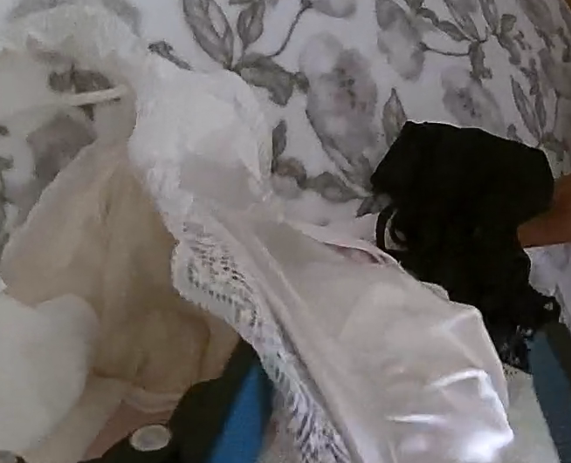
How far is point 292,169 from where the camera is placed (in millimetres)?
291

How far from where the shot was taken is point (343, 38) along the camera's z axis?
12.89 inches

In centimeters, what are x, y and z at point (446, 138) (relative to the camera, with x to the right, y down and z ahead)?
(9.2, -5.4, 29.6)

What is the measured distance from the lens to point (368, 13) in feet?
1.128

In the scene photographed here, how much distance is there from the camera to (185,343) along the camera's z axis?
21.4 centimetres

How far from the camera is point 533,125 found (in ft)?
1.401

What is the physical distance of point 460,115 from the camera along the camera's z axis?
374 millimetres

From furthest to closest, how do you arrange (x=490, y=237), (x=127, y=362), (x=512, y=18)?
1. (x=512, y=18)
2. (x=490, y=237)
3. (x=127, y=362)

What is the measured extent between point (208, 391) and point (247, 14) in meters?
0.248

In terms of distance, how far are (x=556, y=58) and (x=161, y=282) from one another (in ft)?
1.524

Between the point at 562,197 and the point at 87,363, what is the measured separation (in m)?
0.295

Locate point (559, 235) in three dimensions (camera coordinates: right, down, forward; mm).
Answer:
(189, 5, 339)

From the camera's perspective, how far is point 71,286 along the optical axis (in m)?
0.197

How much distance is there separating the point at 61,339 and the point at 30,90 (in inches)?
4.43

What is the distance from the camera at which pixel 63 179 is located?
0.208 meters

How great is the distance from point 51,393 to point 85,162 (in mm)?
94

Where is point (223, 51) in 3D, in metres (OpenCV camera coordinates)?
(-0.036, -0.097, 0.280)

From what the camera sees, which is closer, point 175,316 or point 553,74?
point 175,316

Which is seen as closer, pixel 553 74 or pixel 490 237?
pixel 490 237

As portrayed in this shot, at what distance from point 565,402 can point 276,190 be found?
0.209m

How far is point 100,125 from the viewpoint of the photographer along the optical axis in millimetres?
239

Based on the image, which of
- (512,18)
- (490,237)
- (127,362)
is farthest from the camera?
(512,18)

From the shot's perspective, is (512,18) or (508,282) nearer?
(508,282)
